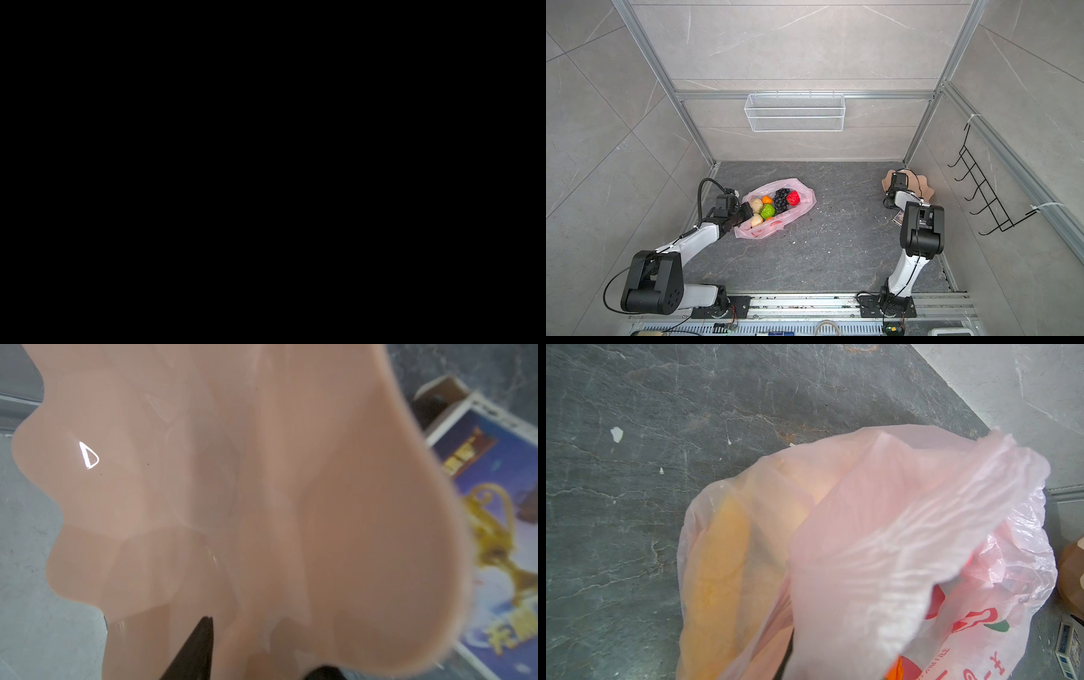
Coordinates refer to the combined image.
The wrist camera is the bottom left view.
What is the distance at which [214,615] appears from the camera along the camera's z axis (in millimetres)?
141

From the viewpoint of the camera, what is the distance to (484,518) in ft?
0.222

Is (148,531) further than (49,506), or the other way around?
(49,506)

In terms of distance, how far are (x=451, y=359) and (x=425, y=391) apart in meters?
0.014

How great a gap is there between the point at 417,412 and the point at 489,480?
3.3cm

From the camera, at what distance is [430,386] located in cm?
7.5

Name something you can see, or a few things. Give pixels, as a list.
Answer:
- peach wavy-edged dish [226,470]
- small printed card box [509,517]

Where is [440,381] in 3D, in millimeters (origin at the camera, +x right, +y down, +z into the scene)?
(56, -40, 71)

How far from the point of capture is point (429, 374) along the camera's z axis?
81 mm

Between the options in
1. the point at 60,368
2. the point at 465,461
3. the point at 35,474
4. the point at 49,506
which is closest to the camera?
the point at 465,461

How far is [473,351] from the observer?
7.5 centimetres

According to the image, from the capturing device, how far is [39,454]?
0.135 m

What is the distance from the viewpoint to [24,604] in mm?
237

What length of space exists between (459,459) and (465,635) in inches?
2.19

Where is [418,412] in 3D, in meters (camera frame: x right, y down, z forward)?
(0.057, -0.036, 0.082)

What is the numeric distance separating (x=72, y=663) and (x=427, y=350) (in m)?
0.481

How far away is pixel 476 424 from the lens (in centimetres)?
6.5

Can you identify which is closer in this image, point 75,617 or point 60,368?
point 60,368
